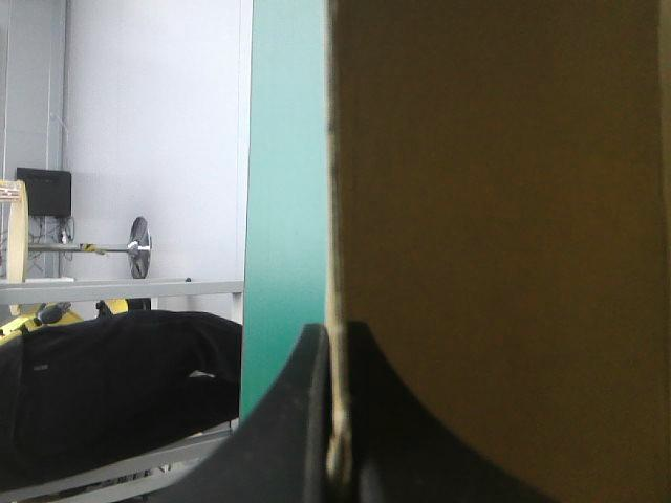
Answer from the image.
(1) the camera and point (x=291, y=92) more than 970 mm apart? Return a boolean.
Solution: False
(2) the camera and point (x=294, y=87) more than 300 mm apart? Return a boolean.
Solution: True
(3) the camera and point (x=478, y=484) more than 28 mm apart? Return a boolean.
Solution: True
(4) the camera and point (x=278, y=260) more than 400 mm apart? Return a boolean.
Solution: True
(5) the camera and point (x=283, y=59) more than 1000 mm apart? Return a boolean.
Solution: False
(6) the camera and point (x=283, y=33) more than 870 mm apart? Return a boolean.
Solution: False
